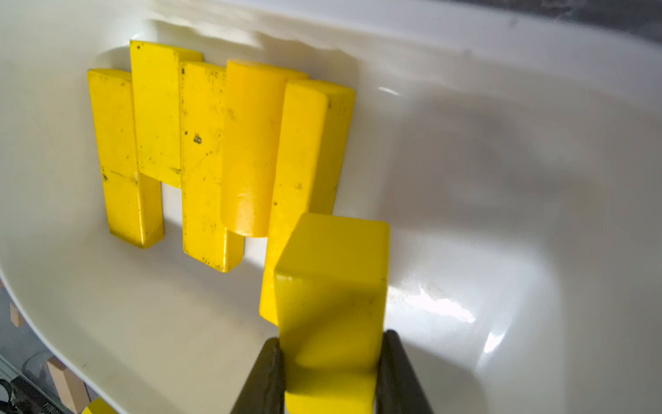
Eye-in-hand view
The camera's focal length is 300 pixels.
> Please estimate how far pixel (x=583, y=196) lies from pixel (x=2, y=272). (Unit: m)
0.253 m
> Please estimate how far pixel (x=499, y=248) lies from pixel (x=470, y=98). (Unit: m)
0.051 m
> Please estimate how far pixel (x=115, y=73) lies from pixel (x=14, y=26). (Unit: m)
0.036 m
> What distance separates pixel (x=115, y=73) from the camera? (Unit: m)
0.140 m
> How far into the scene is pixel (x=39, y=79), counting from the camera? (Unit: m)
0.133 m
